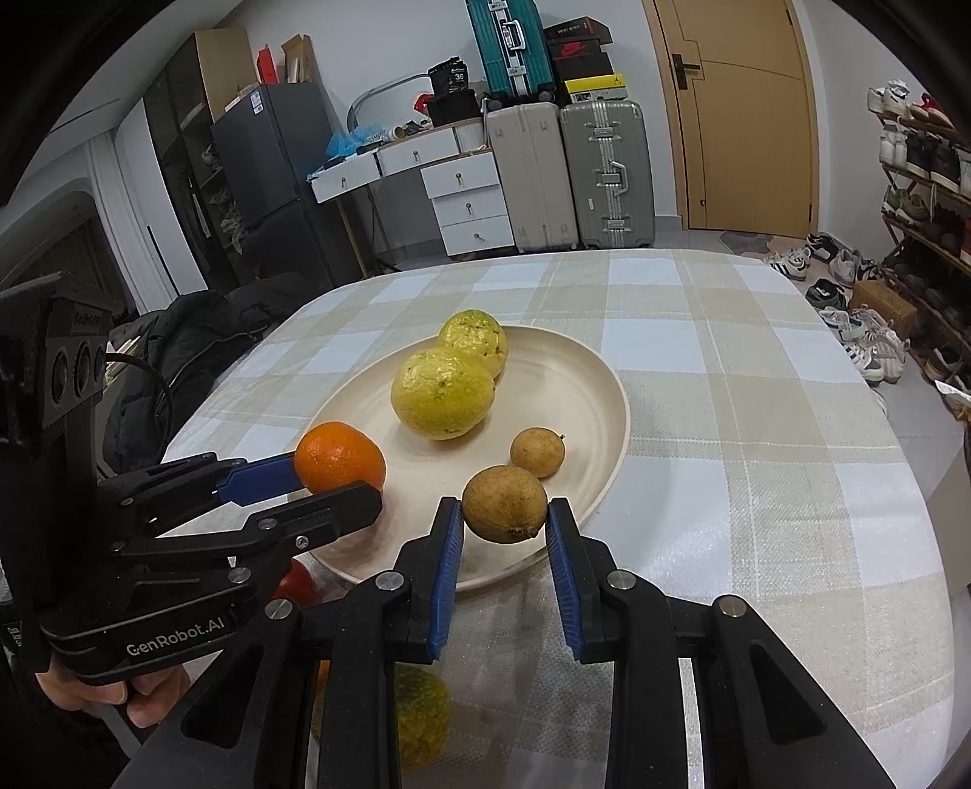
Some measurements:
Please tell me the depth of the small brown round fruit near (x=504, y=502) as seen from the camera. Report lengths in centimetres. 11.4 centimetres.
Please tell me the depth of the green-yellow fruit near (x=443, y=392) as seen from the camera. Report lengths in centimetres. 18.8 centimetres.
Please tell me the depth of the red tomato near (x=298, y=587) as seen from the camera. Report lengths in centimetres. 14.9 centimetres.
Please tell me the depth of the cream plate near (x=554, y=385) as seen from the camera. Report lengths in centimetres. 23.4 centimetres.
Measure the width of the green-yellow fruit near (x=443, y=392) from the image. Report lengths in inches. 2.1 inches.
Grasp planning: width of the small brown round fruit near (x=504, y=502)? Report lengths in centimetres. 2.7 centimetres.
